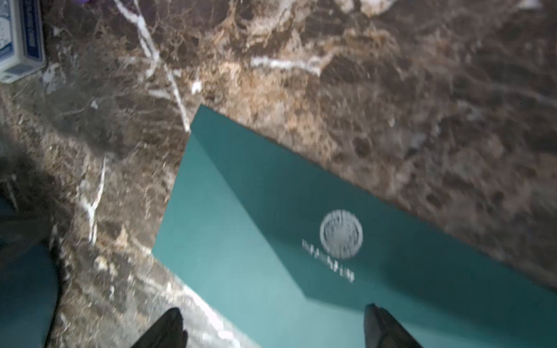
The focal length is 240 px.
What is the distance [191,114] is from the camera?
0.158 meters

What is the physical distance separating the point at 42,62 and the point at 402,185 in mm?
294

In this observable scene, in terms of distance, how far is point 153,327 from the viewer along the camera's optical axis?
0.250 ft

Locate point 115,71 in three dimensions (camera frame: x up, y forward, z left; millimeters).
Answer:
(73, 181, 124)

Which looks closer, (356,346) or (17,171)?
(356,346)

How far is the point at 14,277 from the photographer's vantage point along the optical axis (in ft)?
0.600

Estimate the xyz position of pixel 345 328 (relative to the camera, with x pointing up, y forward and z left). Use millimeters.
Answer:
(-77, 126, -35)

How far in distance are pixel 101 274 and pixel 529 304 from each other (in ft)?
0.897

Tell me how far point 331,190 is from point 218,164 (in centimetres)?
7.1

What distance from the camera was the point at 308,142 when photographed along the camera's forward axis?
13.2 cm

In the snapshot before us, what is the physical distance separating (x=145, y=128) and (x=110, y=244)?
0.096m

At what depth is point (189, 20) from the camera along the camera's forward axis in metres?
0.155

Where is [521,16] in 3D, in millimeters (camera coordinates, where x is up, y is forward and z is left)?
(59, 100, -97)

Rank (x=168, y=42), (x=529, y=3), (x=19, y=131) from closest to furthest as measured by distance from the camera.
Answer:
(x=529, y=3)
(x=168, y=42)
(x=19, y=131)

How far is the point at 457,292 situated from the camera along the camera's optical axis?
0.109 metres

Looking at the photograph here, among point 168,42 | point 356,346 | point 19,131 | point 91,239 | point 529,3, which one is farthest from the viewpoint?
point 19,131

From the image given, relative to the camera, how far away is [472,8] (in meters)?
0.105

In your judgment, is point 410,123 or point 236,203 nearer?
point 410,123

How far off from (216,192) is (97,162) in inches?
4.65

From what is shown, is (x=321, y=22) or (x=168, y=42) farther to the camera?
(x=168, y=42)

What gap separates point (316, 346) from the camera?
0.132 metres

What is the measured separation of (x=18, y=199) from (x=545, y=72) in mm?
401

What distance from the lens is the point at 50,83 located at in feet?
0.688
